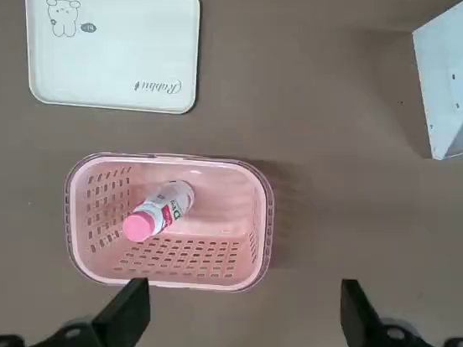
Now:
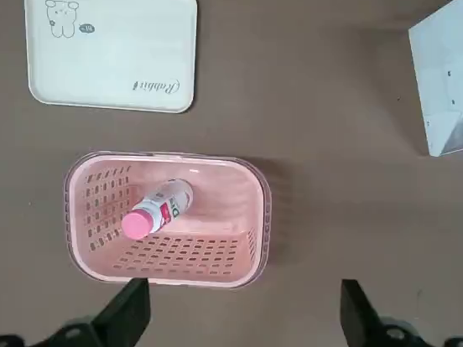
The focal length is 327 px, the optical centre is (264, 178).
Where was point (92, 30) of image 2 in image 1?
[94, 29]
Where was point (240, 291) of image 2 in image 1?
[242, 293]
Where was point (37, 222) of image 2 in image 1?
[36, 223]
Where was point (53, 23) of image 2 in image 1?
[54, 22]
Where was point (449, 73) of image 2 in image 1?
[453, 76]
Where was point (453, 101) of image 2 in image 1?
[457, 105]
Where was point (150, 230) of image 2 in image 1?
[151, 233]
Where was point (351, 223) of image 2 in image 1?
[352, 226]
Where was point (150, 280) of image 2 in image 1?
[151, 282]
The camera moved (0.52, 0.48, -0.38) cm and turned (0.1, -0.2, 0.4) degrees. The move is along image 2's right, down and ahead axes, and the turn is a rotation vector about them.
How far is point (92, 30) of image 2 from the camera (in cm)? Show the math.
In image 1: (94, 29)
Lens distortion: small
Corrected for the turn = (94, 29) rotated by (-0.1, 0.2, -0.4) degrees = (95, 31)
Parallax in x = 95 − 92 = 3 px, too small to triangulate
Estimated depth ≈ 59.2 cm
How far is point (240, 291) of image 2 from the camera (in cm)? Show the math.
In image 1: (242, 293)
Lens distortion: small
Corrected for the turn = (242, 293) rotated by (-0.1, 0.2, -0.4) degrees = (244, 294)
Parallax in x = 244 − 240 = 4 px, too small to triangulate
Estimated depth ≈ 67.4 cm
